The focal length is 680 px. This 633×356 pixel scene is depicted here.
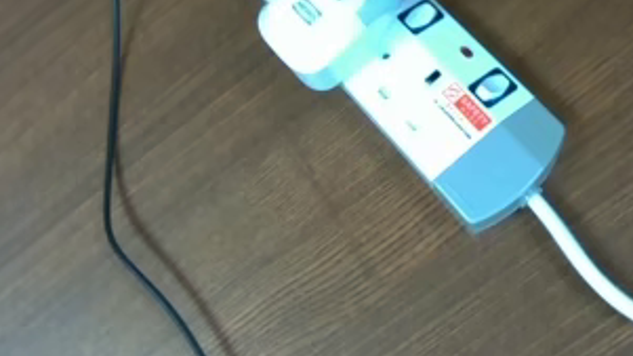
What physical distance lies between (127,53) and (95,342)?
6.85 inches

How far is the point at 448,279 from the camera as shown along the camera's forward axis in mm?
335

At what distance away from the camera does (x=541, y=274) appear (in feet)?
1.057

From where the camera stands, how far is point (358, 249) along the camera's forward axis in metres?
0.353

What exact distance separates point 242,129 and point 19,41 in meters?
0.180

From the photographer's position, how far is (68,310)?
39.6 cm

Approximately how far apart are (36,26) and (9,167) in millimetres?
96

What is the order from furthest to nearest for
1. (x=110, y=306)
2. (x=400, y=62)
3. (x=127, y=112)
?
(x=127, y=112) → (x=110, y=306) → (x=400, y=62)

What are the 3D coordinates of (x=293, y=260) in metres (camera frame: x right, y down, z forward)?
(-0.012, 0.043, 0.362)

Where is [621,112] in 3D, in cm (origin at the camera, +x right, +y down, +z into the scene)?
(14.9, -3.2, 32.8)

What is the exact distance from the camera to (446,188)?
32.1 centimetres

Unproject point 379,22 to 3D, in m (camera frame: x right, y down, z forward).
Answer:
(0.031, -0.075, 0.327)

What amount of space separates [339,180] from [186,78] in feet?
0.385

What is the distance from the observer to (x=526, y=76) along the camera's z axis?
0.346 meters

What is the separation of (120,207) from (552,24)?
0.261 metres

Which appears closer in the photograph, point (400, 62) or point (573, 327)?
point (573, 327)

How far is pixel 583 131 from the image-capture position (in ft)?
1.087

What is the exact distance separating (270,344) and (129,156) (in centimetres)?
14.2

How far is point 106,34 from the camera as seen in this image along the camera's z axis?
0.436 m

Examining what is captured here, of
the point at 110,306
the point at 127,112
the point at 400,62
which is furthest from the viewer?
the point at 127,112

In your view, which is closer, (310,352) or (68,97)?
(310,352)

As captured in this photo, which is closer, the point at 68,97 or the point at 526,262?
the point at 526,262

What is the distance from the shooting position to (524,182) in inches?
12.26
